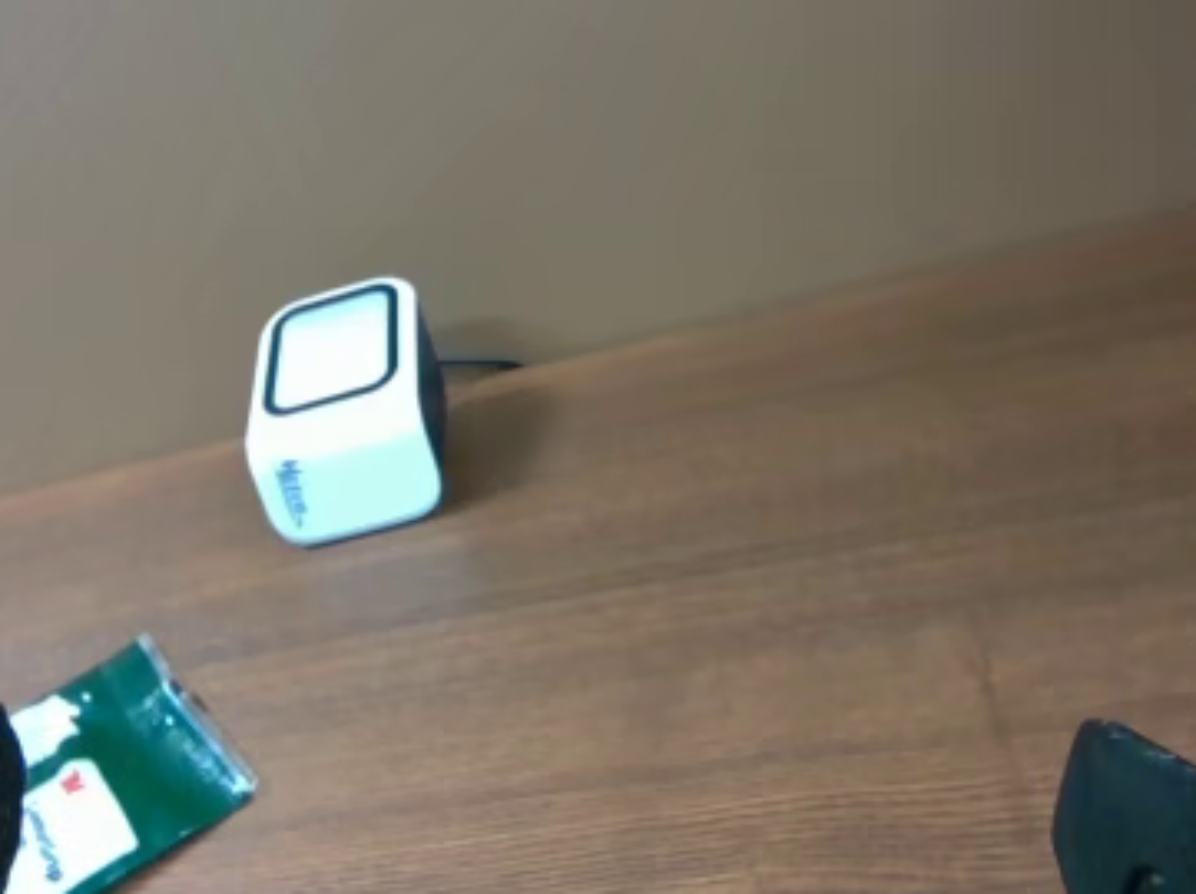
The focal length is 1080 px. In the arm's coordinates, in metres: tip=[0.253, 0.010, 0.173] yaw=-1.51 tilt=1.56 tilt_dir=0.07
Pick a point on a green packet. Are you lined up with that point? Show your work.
Green packet: pixel (140, 776)
Where the gripper would land if it went straight down: below the image
Error right in the image ≈ -0.212 m
Error up in the image ≈ 0.225 m
Image right, in the arm's axes = (cos(yaw), sin(yaw)) = (cos(-1.51), sin(-1.51)) = (0.061, -0.998)
Image up, in the arm's axes = (-sin(yaw), cos(yaw)) = (0.998, 0.061)
Move = error right × image right + error up × image up = -0.212 × (0.061, -0.998) + 0.225 × (0.998, 0.061) = (0.212, 0.225) m
Goal = tip + move = (0.253, 0.010) + (0.212, 0.225) = (0.465, 0.235) m
Length of the move = √(0.212² + 0.225²) = 0.309 m
Lined up (within 0.02 m)? 0.309 ≥ 0.02, so no
